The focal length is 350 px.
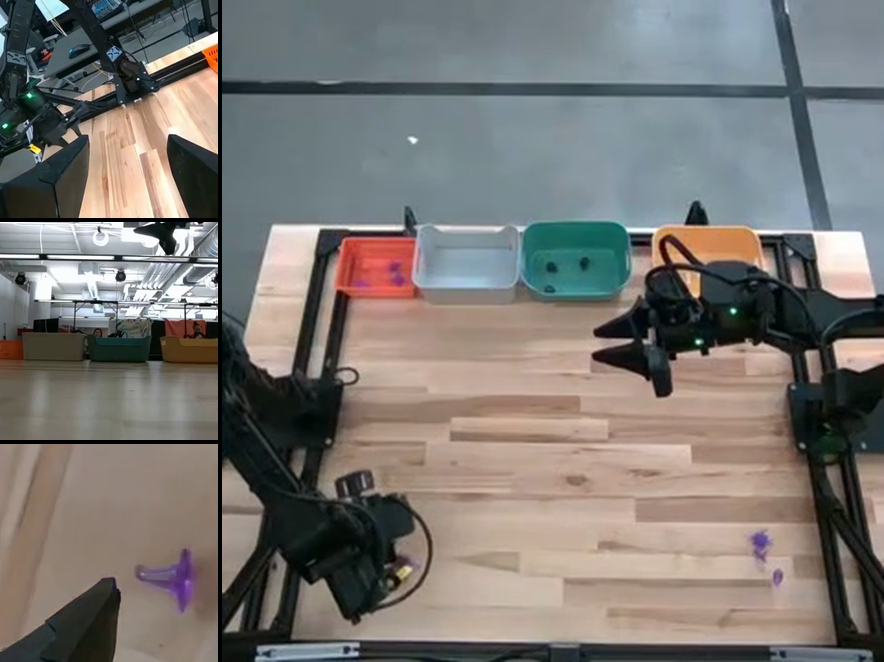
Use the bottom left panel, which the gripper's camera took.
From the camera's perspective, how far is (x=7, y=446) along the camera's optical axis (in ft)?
0.45

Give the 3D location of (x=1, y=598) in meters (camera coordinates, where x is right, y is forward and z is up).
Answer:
(-0.044, 0.150, -0.019)

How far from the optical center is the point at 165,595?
0.14 meters

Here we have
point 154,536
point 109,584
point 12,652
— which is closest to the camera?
point 12,652

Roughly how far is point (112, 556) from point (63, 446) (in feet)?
0.15

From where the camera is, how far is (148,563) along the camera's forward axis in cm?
13.6

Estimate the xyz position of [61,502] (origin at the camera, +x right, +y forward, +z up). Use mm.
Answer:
(-18, 138, 20)

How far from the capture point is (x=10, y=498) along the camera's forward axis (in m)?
0.14

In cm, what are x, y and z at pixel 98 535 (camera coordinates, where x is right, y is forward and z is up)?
(-0.4, 13.7, 0.7)

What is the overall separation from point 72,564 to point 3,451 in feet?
0.17

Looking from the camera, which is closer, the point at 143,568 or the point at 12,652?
the point at 12,652

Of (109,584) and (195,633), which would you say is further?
(195,633)

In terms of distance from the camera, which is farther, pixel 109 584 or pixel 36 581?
pixel 36 581

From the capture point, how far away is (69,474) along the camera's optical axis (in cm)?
13.5

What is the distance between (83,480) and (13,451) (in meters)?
0.03

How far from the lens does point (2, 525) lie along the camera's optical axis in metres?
0.14

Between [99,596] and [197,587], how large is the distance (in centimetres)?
5.9

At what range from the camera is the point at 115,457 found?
0.429ft

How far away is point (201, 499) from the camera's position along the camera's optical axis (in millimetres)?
128

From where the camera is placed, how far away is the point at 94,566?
0.459ft

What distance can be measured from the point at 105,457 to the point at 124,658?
0.08 metres

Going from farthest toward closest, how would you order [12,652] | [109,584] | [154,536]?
[154,536] → [109,584] → [12,652]
